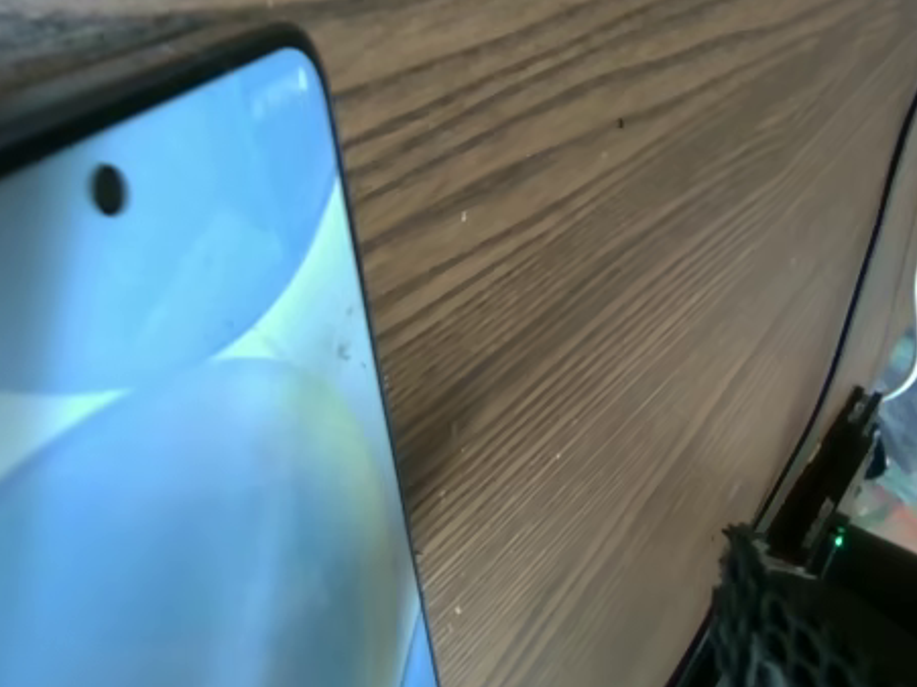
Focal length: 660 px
Input: What horizontal-and-vertical displacement aligns the gripper with the phone (cm)?
Output: Left 3.8 cm / up 2.3 cm.
Input: what depth is the phone at
Answer in cm.
Output: Approximately 7.0 cm.
